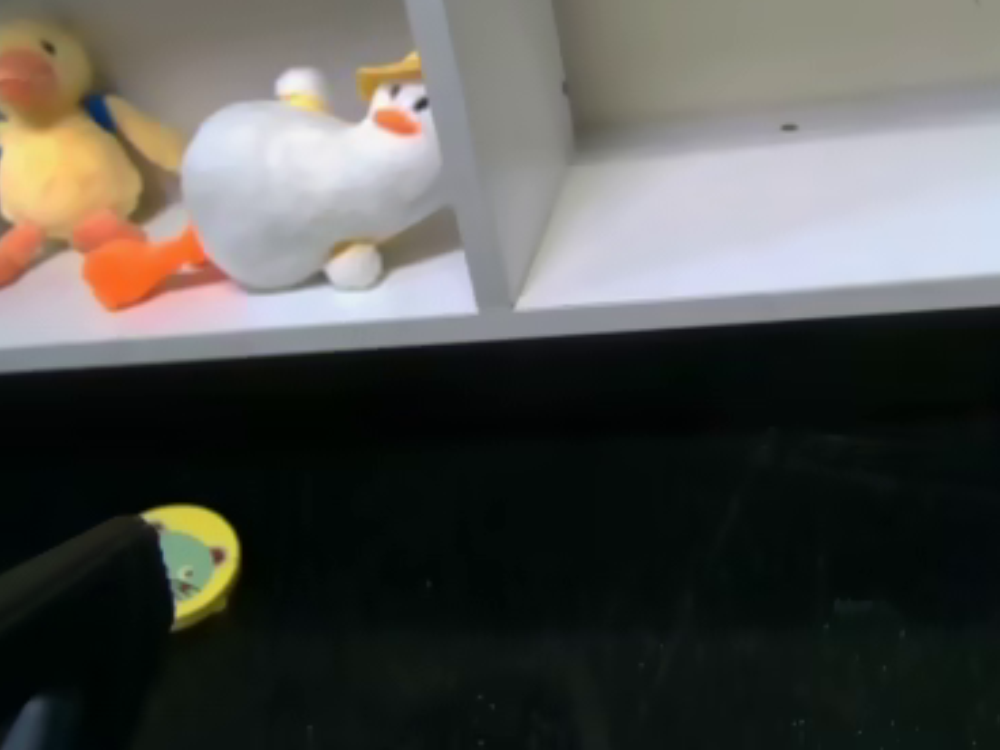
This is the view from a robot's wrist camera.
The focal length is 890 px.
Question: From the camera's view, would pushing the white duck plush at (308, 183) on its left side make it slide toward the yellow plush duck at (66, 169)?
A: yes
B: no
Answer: B

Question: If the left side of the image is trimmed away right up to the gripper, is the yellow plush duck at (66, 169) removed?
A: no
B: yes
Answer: B

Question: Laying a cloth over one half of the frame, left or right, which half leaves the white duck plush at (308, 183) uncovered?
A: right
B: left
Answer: A

